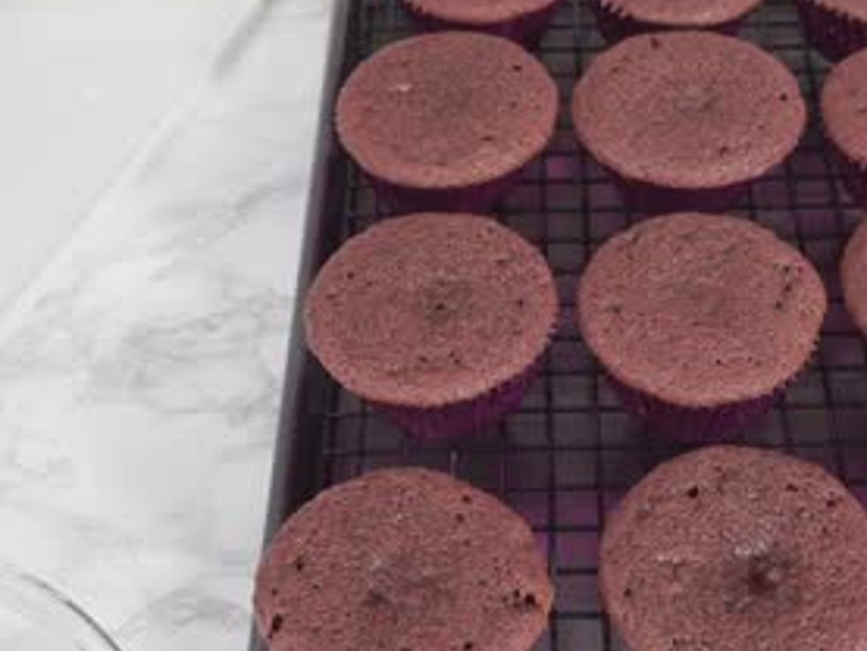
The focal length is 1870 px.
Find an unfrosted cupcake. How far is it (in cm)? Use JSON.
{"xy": [402, 596], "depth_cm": 44.6}
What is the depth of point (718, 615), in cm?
44.4
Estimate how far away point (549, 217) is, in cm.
56.0
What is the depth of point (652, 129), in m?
0.542
